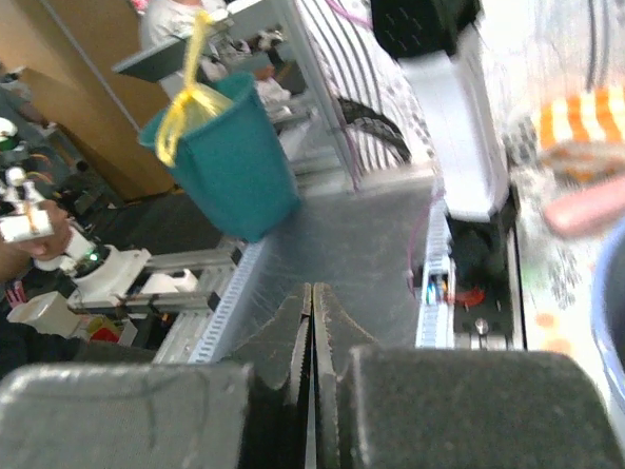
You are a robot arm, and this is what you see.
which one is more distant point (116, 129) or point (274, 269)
Probably point (116, 129).
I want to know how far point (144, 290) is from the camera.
Around 91.2 centimetres.
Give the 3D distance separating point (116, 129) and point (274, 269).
I get 297.2 centimetres.
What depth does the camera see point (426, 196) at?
I'd say 76.7 centimetres.
